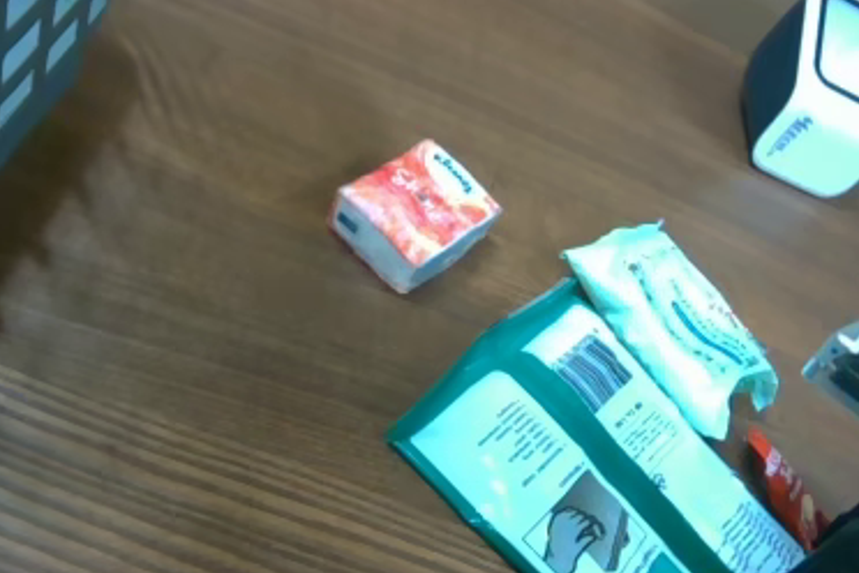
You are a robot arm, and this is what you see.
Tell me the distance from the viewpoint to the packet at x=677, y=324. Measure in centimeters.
38.5 centimeters
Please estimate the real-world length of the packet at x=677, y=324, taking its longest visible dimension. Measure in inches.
4.1 inches
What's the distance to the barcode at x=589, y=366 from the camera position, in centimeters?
36.0 centimeters
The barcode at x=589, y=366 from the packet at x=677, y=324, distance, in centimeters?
6.2 centimeters
